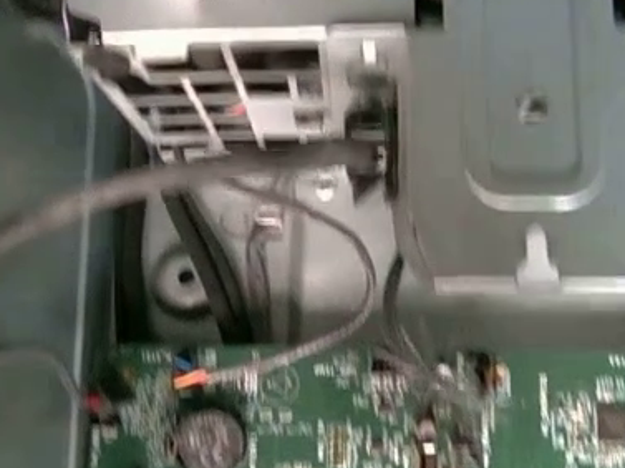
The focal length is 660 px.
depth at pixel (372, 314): 21.4 centimetres
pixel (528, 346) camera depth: 21.4 centimetres
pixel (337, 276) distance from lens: 22.5 centimetres
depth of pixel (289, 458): 19.8 centimetres
